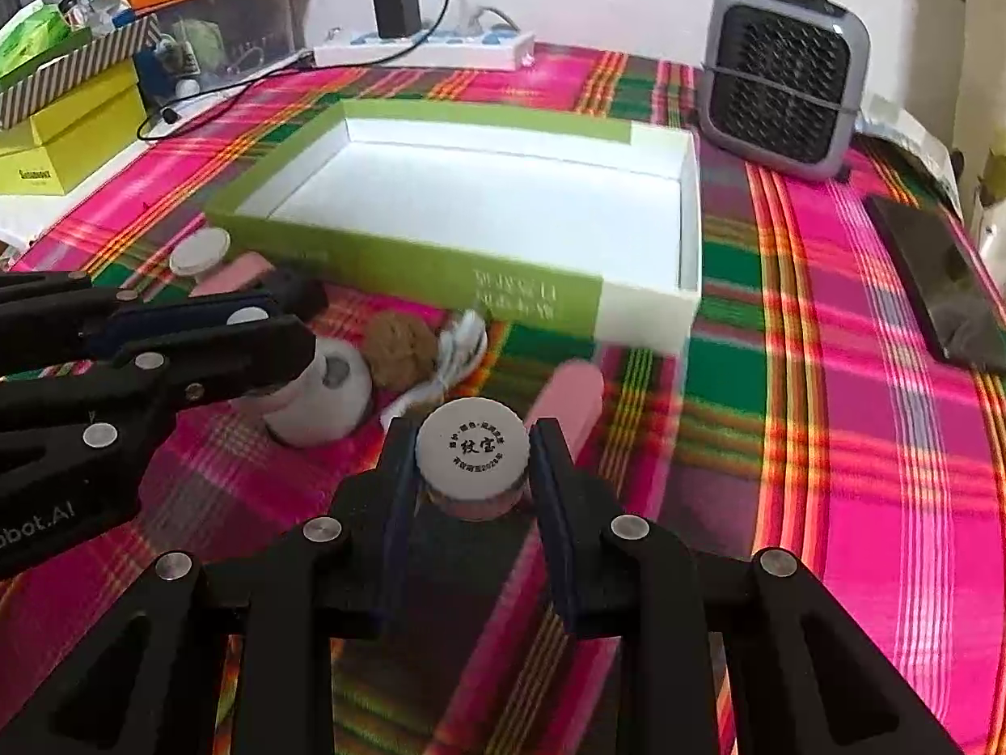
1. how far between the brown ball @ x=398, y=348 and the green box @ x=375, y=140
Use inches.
9in
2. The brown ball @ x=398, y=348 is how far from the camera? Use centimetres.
18cm
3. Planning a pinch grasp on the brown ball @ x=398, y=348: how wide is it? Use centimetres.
3cm
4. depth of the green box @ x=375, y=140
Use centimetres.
34cm
